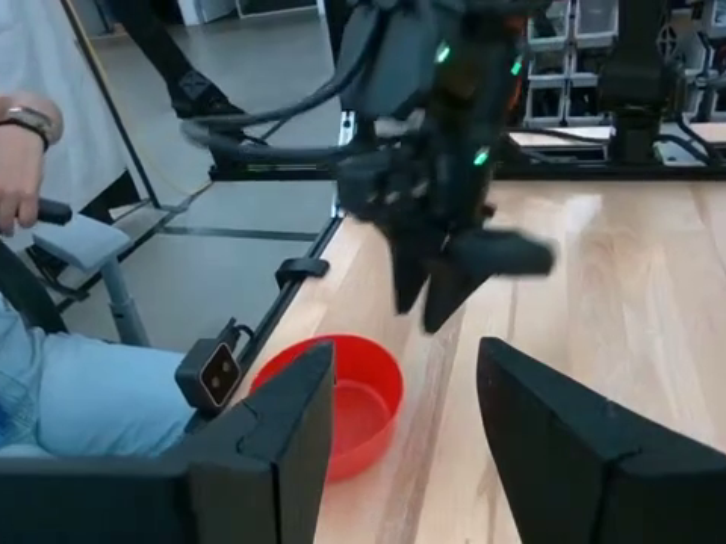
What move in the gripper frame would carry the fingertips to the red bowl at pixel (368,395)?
0.1 centimetres right / 18.1 centimetres down / 25.0 centimetres forward
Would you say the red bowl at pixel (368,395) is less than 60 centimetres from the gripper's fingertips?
Yes
